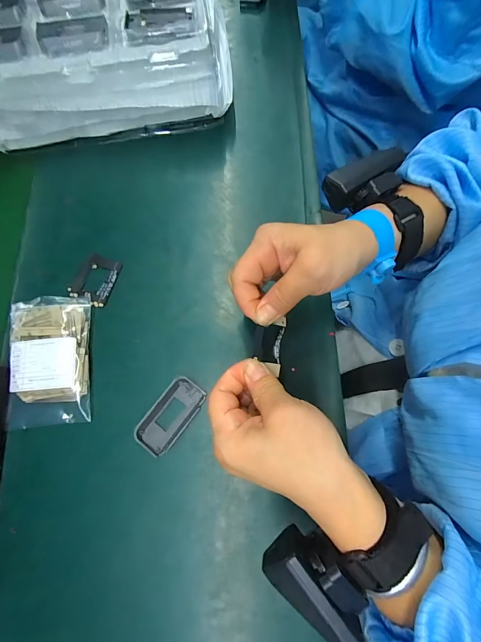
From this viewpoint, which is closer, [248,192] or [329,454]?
[329,454]

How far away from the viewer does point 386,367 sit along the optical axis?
1.116 ft

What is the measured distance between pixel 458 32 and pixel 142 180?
42.0 cm

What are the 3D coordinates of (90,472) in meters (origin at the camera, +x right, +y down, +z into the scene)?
(-0.144, 0.145, 0.298)

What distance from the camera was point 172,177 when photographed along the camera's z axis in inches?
15.81

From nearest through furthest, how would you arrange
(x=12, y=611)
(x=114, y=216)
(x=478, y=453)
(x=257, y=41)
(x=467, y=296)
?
(x=478, y=453) < (x=467, y=296) < (x=12, y=611) < (x=114, y=216) < (x=257, y=41)

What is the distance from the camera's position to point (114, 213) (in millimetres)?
379

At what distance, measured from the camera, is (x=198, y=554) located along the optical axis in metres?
0.28

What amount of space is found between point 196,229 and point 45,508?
1.076 ft

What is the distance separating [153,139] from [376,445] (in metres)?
0.47

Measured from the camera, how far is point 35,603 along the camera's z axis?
266 millimetres

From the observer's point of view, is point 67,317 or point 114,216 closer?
point 67,317

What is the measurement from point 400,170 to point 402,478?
0.29 meters

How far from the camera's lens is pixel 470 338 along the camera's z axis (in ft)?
0.65

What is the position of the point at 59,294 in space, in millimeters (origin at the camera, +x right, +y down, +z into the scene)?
(-205, -30, 351)

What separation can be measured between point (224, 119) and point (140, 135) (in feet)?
0.36

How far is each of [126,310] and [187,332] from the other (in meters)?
0.07

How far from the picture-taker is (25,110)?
0.36 meters

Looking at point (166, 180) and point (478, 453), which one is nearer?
point (478, 453)

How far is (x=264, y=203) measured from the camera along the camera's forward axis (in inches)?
14.97

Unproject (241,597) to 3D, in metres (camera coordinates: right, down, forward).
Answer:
(0.001, 0.242, 0.272)

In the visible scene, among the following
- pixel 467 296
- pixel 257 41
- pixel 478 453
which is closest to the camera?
pixel 478 453

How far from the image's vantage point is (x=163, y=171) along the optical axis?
15.89 inches
